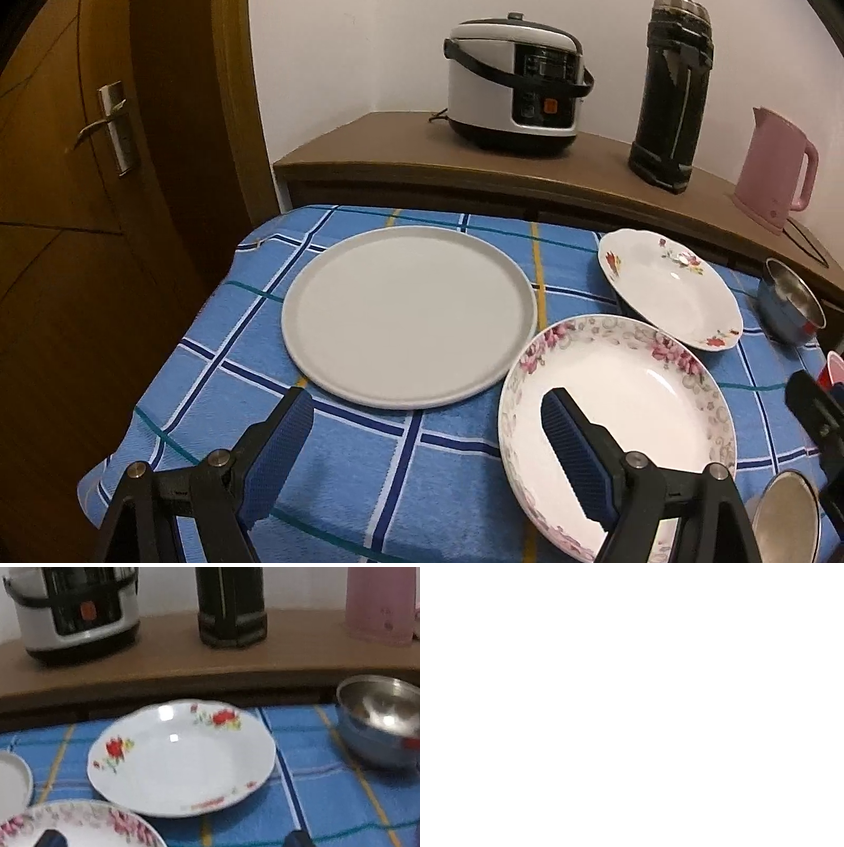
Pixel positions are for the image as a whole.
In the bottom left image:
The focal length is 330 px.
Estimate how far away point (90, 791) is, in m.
0.311
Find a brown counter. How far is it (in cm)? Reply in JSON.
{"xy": [182, 670], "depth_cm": 42.0}
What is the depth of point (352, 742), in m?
0.289
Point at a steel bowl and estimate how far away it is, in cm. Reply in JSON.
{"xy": [388, 721], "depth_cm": 31.3}
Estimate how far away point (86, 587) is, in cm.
42.7
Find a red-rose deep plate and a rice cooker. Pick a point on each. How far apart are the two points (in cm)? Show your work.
Red-rose deep plate: pixel (182, 756), depth ~ 33.7 cm
Rice cooker: pixel (75, 595), depth ~ 42.4 cm
Difference across the image ~ 27.4 cm
Depth difference = 42.4 - 33.7 = 8.7 cm
Distance = sqrt(difference across the image**2 + depth difference**2) = sqrt(27.4**2 + 8.7**2) = 28.7 cm
